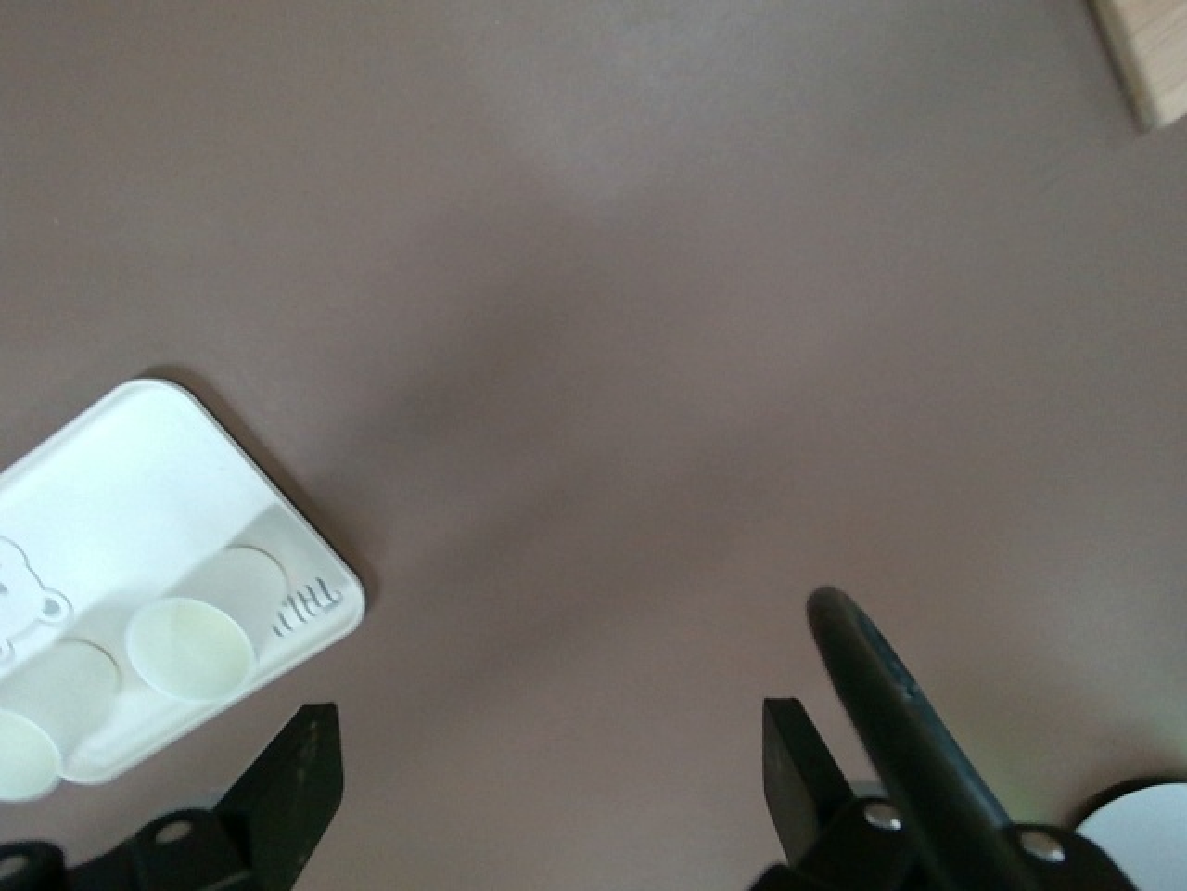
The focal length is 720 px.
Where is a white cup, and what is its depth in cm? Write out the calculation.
Position in the image: (191, 641)
Edge pixels: (181, 581), (249, 676)
Apparent span = sqrt((249 - 181)^2 + (676 - 581)^2) = 117 px
Real span: about 7.3 cm
Distance from the camera = focal length * real span / apparent span = 720 * 7.3 / 117 = 44.9 cm
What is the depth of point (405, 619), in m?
0.523
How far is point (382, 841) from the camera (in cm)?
60.3
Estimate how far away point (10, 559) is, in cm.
49.5
